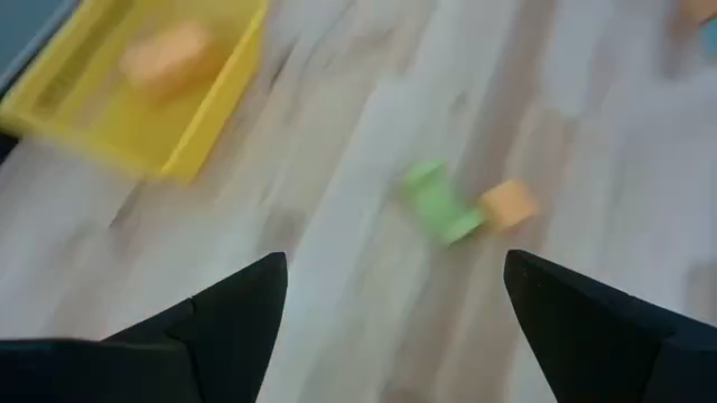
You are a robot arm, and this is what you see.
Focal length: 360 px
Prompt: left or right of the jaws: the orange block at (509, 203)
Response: right

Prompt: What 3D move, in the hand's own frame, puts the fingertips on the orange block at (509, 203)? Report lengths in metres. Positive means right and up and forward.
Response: [0.095, -0.032, 0.148]

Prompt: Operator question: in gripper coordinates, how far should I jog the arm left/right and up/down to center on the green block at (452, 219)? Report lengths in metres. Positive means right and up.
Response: [0.055, -0.045]

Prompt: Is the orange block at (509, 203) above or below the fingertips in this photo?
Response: above

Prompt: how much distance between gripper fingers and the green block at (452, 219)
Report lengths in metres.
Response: 0.166

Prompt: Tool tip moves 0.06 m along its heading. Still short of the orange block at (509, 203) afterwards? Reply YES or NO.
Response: YES

